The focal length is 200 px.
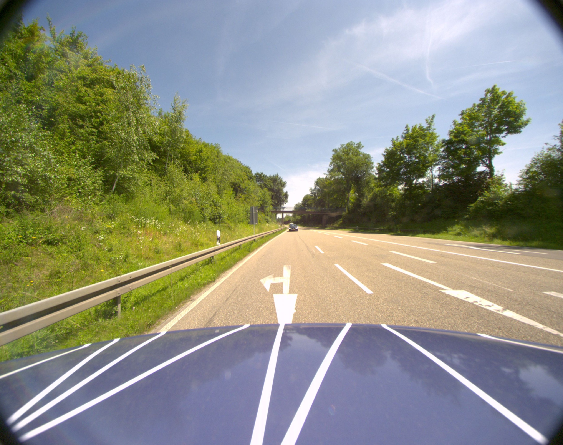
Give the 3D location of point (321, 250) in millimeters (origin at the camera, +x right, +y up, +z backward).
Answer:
(2272, -1527, -11573)

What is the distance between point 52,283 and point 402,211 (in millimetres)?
35906

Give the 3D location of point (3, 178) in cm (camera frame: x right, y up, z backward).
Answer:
(-824, 136, -584)

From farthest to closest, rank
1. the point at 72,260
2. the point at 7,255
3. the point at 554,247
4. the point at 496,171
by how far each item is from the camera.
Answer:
the point at 496,171, the point at 554,247, the point at 72,260, the point at 7,255

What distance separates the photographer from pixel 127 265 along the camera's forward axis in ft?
21.6

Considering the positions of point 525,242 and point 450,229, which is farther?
point 450,229

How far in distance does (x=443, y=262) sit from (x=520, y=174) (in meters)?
17.3

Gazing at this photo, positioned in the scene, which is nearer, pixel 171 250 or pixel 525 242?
pixel 171 250

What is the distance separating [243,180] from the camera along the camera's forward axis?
52.9 m

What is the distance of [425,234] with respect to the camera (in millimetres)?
20780

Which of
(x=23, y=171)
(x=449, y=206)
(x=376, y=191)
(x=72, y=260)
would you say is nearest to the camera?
(x=72, y=260)

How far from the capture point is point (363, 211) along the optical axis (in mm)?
42898

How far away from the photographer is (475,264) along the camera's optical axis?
727cm

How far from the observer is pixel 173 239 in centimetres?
1141

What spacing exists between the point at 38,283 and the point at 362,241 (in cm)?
1652

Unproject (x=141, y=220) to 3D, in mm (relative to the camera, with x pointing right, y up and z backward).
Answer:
(-7124, 239, -9960)

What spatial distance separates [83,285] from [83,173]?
7442 mm

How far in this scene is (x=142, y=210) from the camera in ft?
35.8

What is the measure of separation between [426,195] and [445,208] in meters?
2.89

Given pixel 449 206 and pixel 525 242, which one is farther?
pixel 449 206

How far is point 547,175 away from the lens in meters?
14.6

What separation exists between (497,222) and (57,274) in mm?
27376

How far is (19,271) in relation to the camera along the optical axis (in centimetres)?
487
